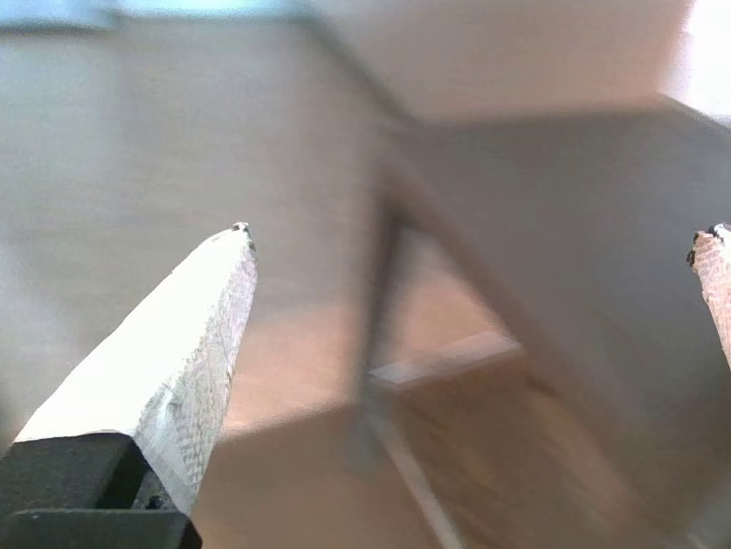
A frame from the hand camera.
Input: Please determine how far apart the spot at pixel (453,207) and the spot at pixel (249,516) are. [inches] Format: JSON
Output: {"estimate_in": 23.1}
Input: The spot at pixel (465,206) and the spot at pixel (592,496): how much farther off is the second one? [inches] Format: JSON
Output: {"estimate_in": 16.8}
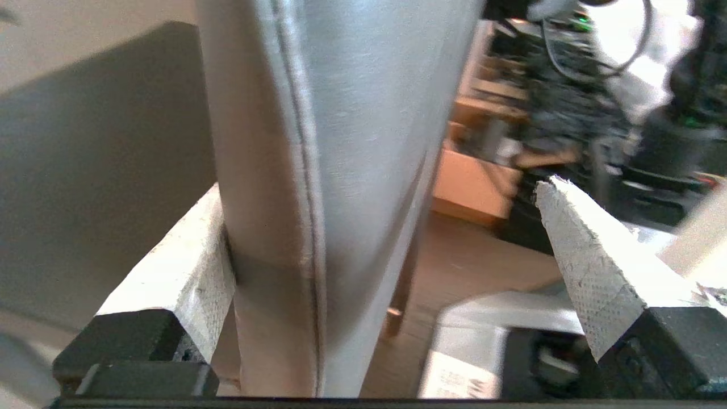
Input: Please determine how far apart the spot at pixel (421,309) and the spot at pixel (514,264) are. [inches] Format: JSON
Output: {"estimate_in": 12.5}
